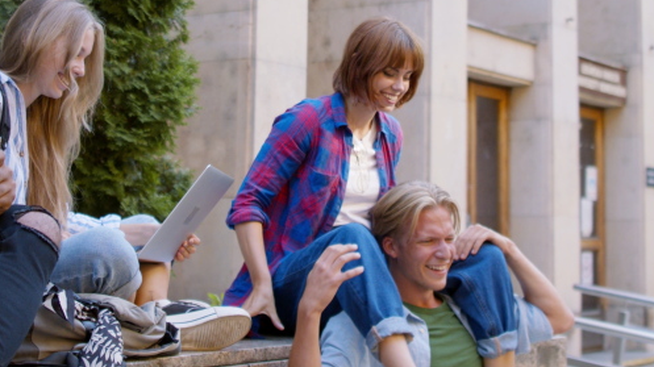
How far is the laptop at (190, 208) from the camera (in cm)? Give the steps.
Edge pixels: (222, 172), (150, 262)
True size across the view ≈ 35.9 cm
Apparent size = √((222 − 150)² + (262 − 172)²) = 115 px
Focal length ≈ 1180 px
Distance from the camera = focal length × true size / apparent size = 1180 × 35.9 / 115 = 368.4 cm
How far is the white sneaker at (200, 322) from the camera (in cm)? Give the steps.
Edge pixels: (166, 320), (251, 320)
True size across the view ≈ 25.3 cm
Apparent size = 251 − 166 = 85 px
Distance from the camera = focal length × true size / apparent size = 1180 × 25.3 / 85 = 351.2 cm
